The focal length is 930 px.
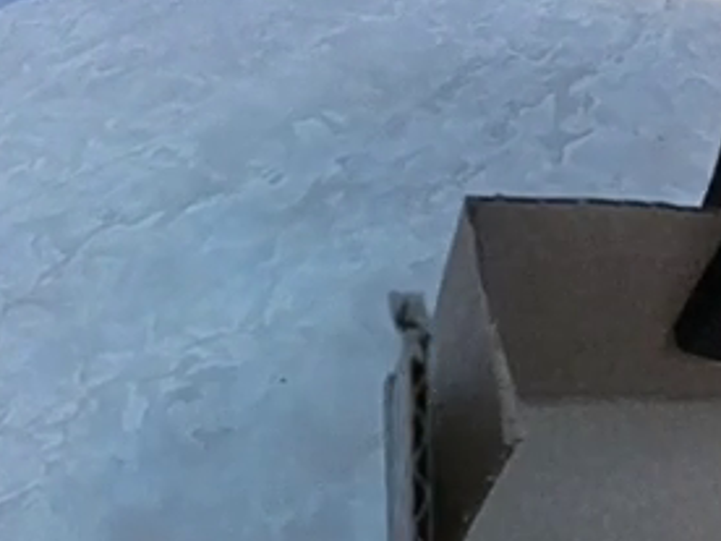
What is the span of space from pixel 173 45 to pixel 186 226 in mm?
128

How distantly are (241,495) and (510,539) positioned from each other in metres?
0.105

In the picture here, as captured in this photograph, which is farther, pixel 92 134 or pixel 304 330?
pixel 92 134

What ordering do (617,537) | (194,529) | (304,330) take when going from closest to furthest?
(617,537) < (194,529) < (304,330)

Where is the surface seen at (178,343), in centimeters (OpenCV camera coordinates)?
(-5.9, 2.3, 29.6)

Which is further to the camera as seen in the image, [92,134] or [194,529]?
[92,134]

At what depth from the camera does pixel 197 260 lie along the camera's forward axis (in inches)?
12.62

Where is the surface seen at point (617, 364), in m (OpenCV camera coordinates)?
(0.050, 0.018, 0.173)

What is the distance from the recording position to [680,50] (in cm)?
40.2

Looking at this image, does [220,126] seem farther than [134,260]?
Yes

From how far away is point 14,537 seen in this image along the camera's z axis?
0.816 feet

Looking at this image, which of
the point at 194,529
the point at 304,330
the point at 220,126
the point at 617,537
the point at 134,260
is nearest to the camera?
the point at 617,537

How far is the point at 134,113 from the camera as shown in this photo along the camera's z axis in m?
0.384

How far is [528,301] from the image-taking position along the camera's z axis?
6.25 inches

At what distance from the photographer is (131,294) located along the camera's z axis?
31.2 cm

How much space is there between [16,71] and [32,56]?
0.042 ft

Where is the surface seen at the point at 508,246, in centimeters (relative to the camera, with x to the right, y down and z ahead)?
(2.4, -0.4, 14.9)

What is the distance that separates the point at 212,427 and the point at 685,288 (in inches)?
6.25

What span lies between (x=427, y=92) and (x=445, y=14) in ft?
0.214

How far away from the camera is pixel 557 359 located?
0.171m

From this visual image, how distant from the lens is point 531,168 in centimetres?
34.6

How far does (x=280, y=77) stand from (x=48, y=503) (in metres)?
0.214

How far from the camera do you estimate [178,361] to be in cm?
29.0
